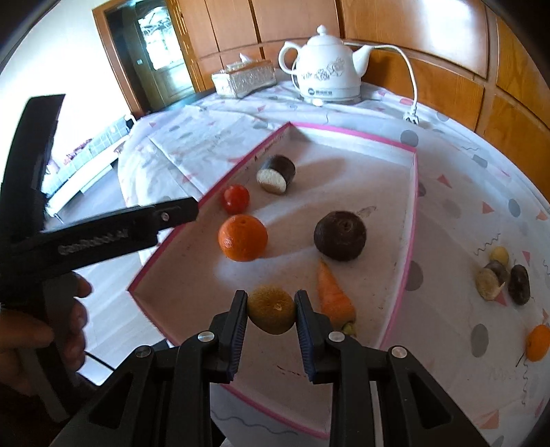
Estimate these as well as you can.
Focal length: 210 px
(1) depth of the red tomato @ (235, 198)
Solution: 20 centimetres
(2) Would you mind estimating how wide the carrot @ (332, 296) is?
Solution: 2 centimetres
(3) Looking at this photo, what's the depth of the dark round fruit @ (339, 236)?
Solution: 15 centimetres
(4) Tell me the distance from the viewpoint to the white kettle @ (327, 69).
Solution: 31 centimetres
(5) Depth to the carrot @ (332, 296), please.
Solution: 13 centimetres
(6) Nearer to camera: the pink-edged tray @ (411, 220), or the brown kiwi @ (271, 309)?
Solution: the brown kiwi
